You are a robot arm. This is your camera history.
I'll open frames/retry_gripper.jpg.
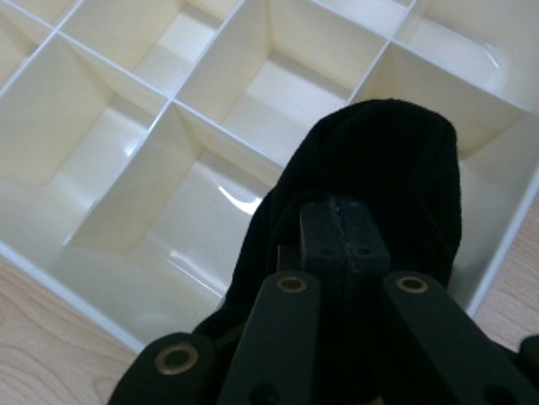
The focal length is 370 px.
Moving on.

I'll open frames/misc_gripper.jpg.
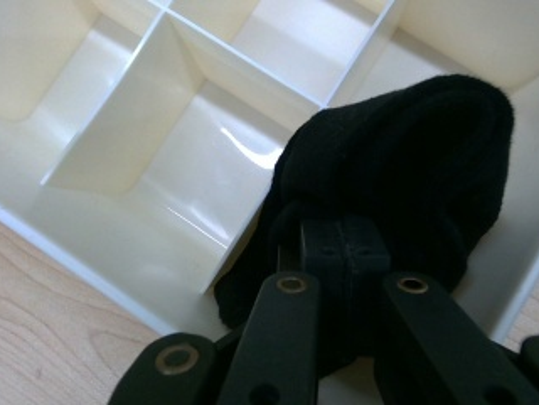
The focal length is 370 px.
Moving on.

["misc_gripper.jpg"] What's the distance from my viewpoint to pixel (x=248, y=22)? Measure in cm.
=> Maybe 15.8 centimetres.
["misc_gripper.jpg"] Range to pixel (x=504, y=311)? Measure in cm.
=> Its depth is about 6.9 centimetres.
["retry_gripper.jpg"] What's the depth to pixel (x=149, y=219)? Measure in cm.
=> I'd say 17.3 centimetres.
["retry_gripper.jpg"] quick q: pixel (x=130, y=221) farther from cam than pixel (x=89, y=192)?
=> Nope.
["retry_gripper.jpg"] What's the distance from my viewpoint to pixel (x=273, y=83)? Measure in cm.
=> Its depth is about 18.5 centimetres.
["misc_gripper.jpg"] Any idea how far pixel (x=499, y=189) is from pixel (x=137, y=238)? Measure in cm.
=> ~10.2 centimetres
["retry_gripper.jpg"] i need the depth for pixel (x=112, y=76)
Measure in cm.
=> Close to 16.1 centimetres.
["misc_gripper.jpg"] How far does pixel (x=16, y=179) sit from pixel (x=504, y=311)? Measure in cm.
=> My estimate is 12.2 centimetres.
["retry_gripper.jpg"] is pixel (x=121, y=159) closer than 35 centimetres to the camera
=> Yep.
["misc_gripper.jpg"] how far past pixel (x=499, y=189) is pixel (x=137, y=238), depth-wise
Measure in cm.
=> Something like 3.8 centimetres.
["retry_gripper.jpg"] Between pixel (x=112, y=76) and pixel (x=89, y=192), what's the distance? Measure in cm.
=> Best guess: 5.8 centimetres.
